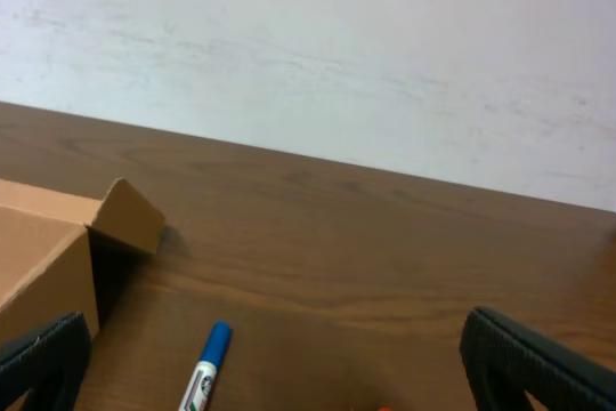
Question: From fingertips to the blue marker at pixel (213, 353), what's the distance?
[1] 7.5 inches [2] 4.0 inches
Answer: [1] 7.5 inches

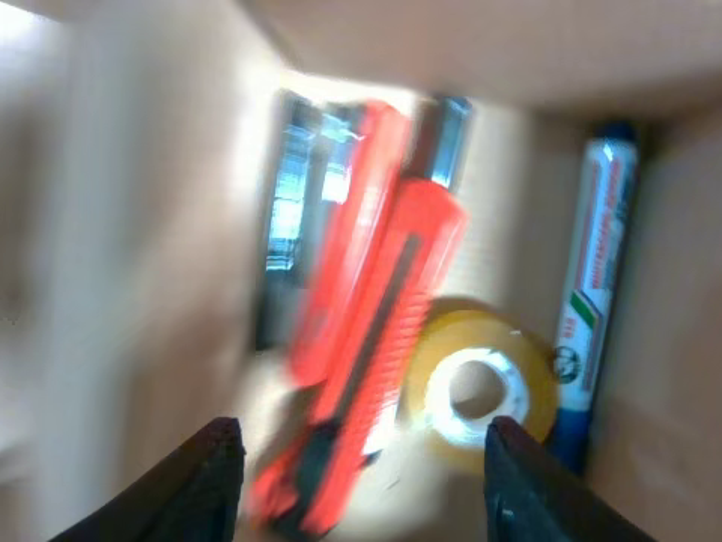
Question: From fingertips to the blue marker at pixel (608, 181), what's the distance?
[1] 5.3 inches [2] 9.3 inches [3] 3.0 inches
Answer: [1] 5.3 inches

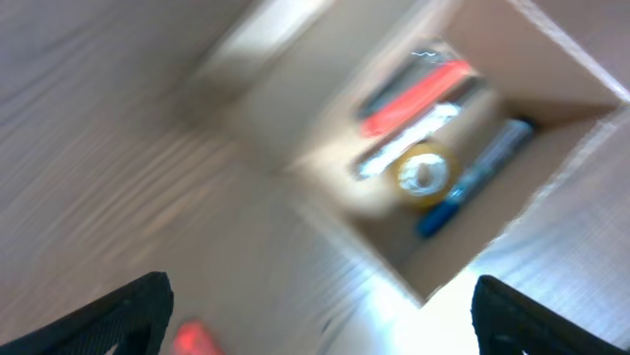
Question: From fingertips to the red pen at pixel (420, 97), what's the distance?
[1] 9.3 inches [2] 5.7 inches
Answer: [1] 9.3 inches

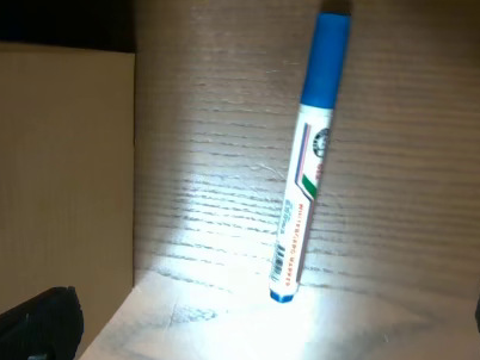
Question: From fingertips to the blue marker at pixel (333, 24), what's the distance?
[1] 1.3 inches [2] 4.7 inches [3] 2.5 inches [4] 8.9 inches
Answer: [2] 4.7 inches

